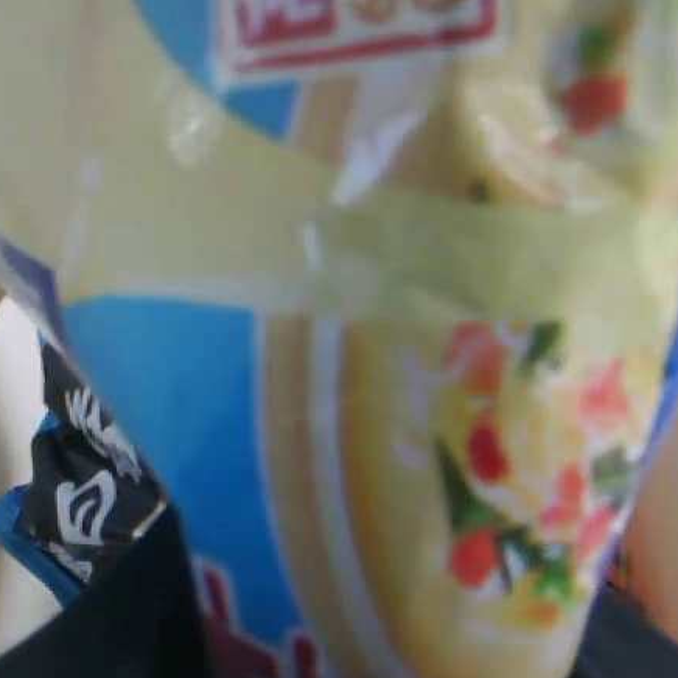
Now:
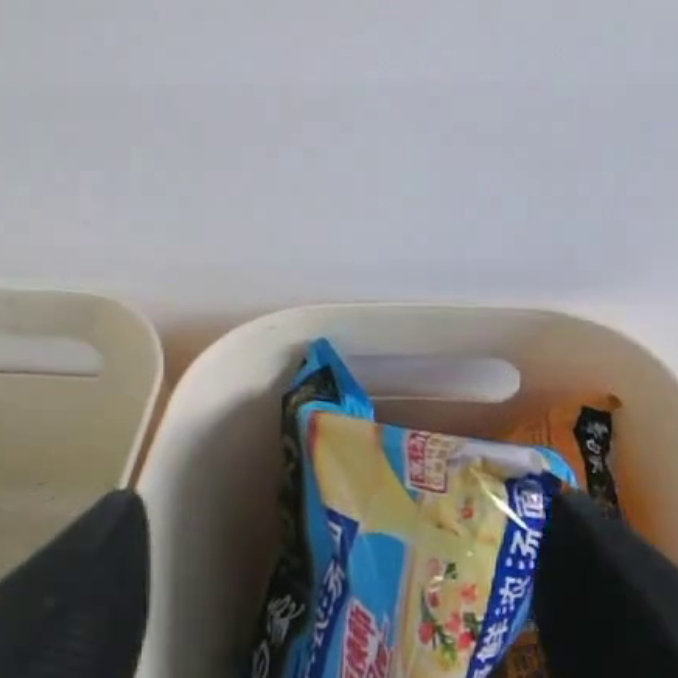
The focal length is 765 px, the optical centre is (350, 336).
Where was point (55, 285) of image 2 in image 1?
out of view
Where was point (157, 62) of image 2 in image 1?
out of view
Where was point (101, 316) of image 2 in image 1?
out of view
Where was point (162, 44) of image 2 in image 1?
out of view
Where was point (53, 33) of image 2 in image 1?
out of view
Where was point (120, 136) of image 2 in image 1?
out of view
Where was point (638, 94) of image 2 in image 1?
out of view
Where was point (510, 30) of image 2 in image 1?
out of view
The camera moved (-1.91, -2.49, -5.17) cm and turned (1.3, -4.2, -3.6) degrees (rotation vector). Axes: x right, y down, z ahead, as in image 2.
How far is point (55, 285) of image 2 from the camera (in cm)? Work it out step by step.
Same point in image 1: out of view, so can't triangulate
Estimated depth ≈ 32.0 cm
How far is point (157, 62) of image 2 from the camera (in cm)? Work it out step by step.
Same point in image 1: out of view, so can't triangulate
Estimated depth ≈ 23.0 cm
